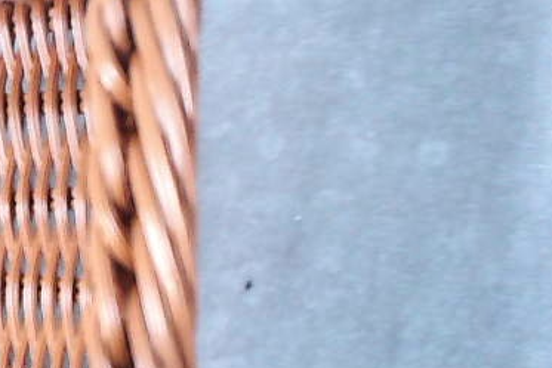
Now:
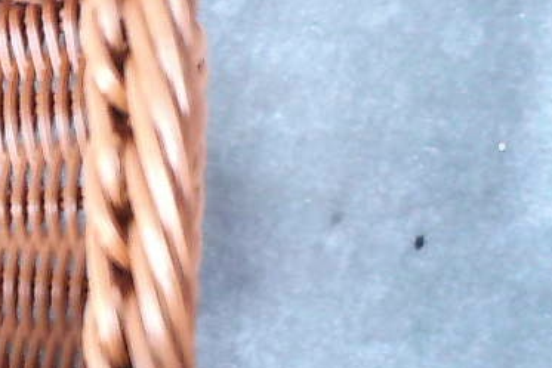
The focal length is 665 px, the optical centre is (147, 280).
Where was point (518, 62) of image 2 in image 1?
[305, 162]
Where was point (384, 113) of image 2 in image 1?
[221, 196]
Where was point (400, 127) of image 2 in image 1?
[232, 206]
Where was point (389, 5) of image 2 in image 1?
[222, 123]
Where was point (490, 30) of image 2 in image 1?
[287, 141]
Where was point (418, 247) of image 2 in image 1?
[247, 288]
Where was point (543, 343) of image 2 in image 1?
[330, 350]
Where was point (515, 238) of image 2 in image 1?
[309, 279]
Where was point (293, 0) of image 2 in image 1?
hidden
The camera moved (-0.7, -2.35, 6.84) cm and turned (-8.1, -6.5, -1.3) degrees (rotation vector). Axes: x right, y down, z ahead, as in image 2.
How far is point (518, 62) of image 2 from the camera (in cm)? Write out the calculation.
In image 1: (305, 162)
Lens distortion: small
Without the rotation = (305, 162) rotated by (8.1, 6.5, 1.3) degrees = (399, 60)
Parallax in x = 399 − 518 = -119 px
Pixels from centre = 399 − 147 = 252 px
Depth = (focal length × move right − pixels from centre × move ahead) ÷ parallax = (665 × (-0.7) − 252 × 6.84) ÷ (-119) = (-465.5 − 1723.68) ÷ (-119) = -2189.18 ÷ (-119) = 18.4 cm
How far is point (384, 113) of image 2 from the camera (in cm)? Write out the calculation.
In image 1: (221, 196)
Lens distortion: small
Without the rotation = (221, 196) rotated by (8.1, 6.5, 1.3) degrees = (305, 98)
Parallax in x = 305 − 384 = -79 px
Pixels from centre = 305 − 147 = 158 px
Depth = (focal length × move right − pixels from centre × move ahead) ÷ parallax = (665 × (-0.7) − 158 × 6.84) ÷ (-79) = (-465.5 − 1080.72) ÷ (-79) = -1546.22 ÷ (-79) = 19.6 cm
